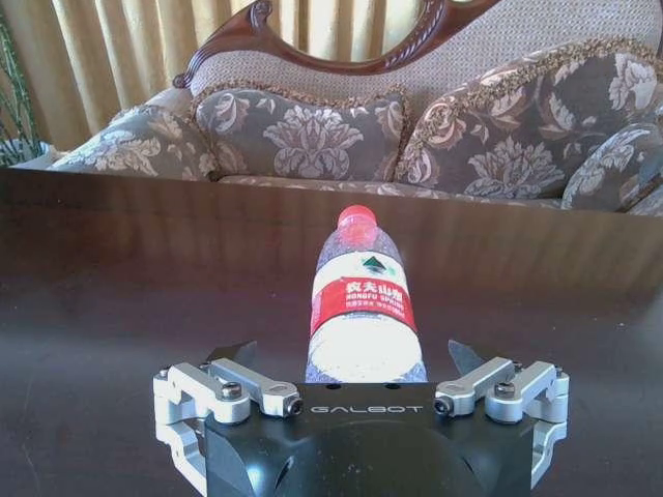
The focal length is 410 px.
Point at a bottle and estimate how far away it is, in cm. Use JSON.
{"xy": [365, 342], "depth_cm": 21.0}
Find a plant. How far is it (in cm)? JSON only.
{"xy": [19, 139], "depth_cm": 156.3}
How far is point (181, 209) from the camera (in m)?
0.412
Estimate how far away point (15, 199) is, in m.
0.414
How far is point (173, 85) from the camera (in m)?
1.518
